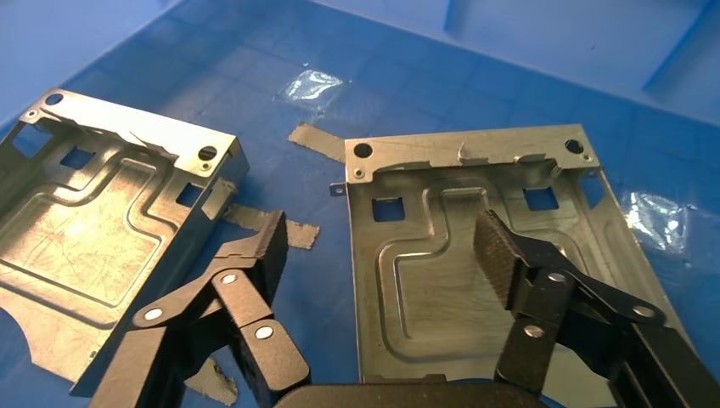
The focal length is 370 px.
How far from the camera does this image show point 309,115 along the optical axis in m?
0.31

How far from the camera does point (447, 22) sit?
36.0 cm

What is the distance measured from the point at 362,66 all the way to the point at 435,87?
0.231 ft

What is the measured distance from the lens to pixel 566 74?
0.35m

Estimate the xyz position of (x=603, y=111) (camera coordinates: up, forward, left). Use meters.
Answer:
(0.086, 0.329, -0.216)

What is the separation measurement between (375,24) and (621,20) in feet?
0.72

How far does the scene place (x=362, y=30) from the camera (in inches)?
14.76

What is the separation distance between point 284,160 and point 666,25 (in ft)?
1.06

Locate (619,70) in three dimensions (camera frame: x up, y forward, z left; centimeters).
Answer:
(12.4, 33.1, -23.2)

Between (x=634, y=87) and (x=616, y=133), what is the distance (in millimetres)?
56

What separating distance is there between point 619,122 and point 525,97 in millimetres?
83

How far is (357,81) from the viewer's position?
33.3 centimetres

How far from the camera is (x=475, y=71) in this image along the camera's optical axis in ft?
1.15

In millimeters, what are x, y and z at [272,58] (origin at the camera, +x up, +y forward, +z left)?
(140, 345, 84)

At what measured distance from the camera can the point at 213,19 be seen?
1.219 ft

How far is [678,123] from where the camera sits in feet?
1.06

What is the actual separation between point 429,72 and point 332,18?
0.12 metres

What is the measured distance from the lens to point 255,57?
345 mm
